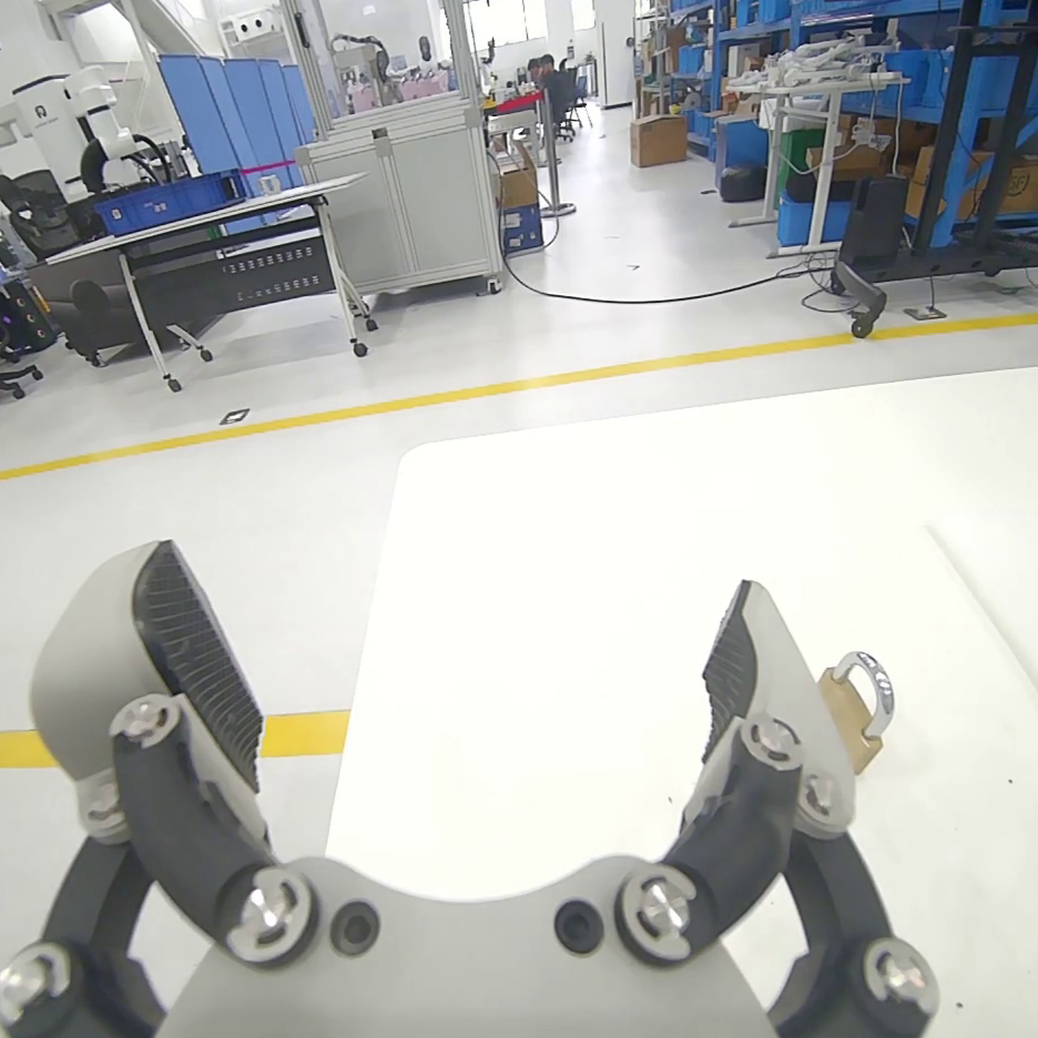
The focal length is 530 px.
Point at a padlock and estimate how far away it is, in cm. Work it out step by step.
Pixel: (860, 725)
Edges: (842, 658), (881, 745)
Apparent span = sqrt((881 - 842)^2 + (745 - 658)^2) = 95 px
Real span: about 4.4 cm
Distance from the camera = focal length * real span / apparent span = 530 * 4.4 / 95 = 24.5 cm
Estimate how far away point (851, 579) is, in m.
0.341
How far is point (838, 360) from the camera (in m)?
1.884
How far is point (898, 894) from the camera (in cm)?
22.0
